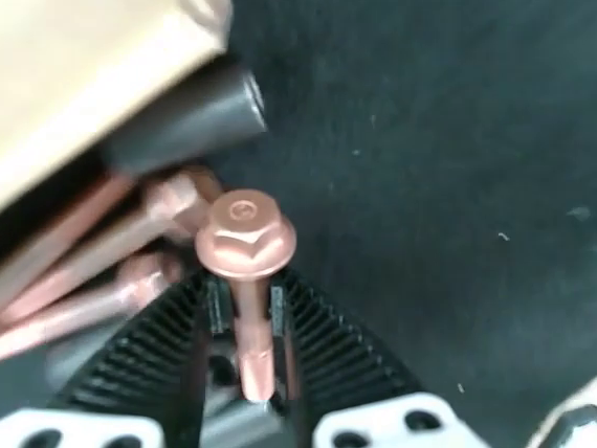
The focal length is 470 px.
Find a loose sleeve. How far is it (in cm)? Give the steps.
Location: (188, 120)
Opposite edges: (104, 144), (259, 89)
Size in the image = sqrt((259 - 104)**2 + (144 - 89)**2) = 164 px
Actual size ~ 4.2 cm
Depth = focal length * actual size / size in the image = 470 * 4.2 / 164 = 12.0 cm
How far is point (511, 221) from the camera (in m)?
0.148
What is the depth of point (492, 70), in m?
0.124
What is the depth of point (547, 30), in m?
0.119
